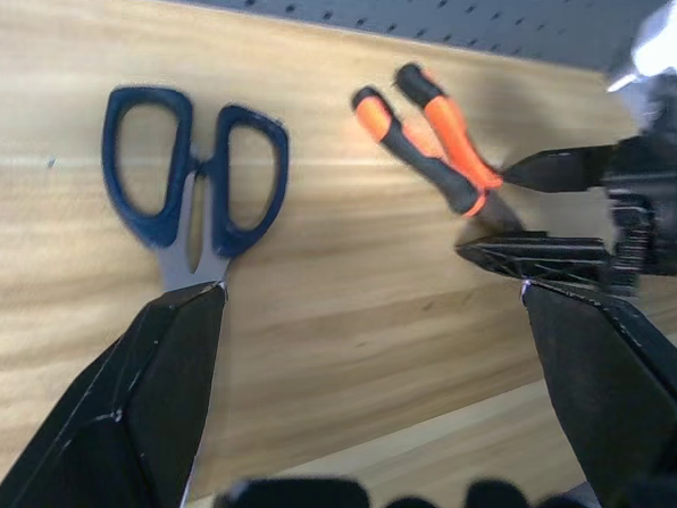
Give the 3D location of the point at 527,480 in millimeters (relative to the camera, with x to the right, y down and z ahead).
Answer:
(99, 119, 230)

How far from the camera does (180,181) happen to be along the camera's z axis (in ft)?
0.636

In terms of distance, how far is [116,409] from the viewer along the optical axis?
6.0 centimetres

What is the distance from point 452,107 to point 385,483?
0.708 ft

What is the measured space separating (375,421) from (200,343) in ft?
0.454

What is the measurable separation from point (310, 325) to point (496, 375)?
11.2cm

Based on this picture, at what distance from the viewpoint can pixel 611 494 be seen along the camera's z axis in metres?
0.072

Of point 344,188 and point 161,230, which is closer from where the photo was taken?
point 161,230

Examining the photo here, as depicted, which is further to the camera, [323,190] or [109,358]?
[323,190]

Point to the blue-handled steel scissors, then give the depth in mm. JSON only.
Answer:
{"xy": [193, 182], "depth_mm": 198}

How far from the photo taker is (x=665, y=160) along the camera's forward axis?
187mm

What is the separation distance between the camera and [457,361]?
235 mm

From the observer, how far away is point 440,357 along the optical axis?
231mm

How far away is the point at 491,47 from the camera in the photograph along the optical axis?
1.058 ft

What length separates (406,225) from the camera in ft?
0.812

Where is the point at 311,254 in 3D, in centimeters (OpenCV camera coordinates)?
(-1.3, 0.0, 21.7)

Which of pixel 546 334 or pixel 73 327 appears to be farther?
pixel 73 327

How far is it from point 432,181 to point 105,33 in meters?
0.184
